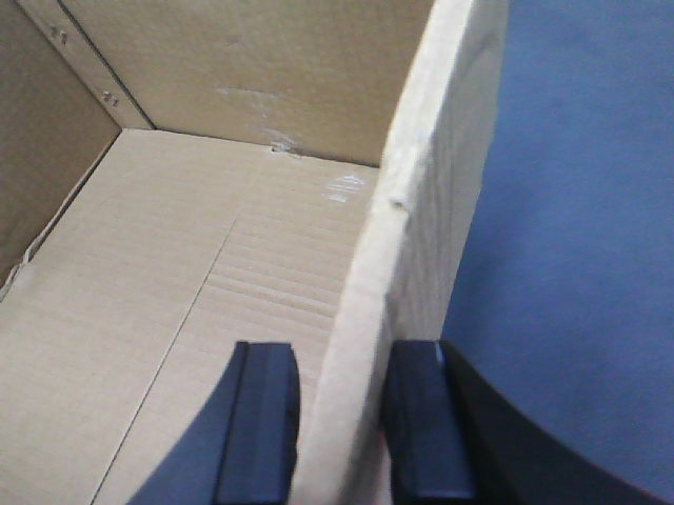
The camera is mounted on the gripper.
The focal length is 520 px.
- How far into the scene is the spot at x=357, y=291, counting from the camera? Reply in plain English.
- The distance from the camera to the spot at x=357, y=291 is 8.9 cm.
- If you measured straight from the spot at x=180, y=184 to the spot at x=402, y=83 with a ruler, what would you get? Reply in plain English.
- The distance from the spot at x=180, y=184 to the spot at x=402, y=83 is 17.9 cm.
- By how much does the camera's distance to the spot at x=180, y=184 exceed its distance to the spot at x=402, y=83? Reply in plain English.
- Depth-wise, the spot at x=180, y=184 exceeds the spot at x=402, y=83 by 9.0 cm.
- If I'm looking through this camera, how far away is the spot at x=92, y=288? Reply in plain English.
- From the lens, the spot at x=92, y=288 is about 34.8 cm away.
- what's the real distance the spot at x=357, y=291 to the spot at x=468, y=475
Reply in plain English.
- Between the spot at x=357, y=291 and the spot at x=468, y=475, the distance is 3.2 cm.
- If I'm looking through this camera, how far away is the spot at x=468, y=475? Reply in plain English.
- From the viewpoint of this photo, the spot at x=468, y=475 is 7.5 cm away.
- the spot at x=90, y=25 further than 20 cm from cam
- yes
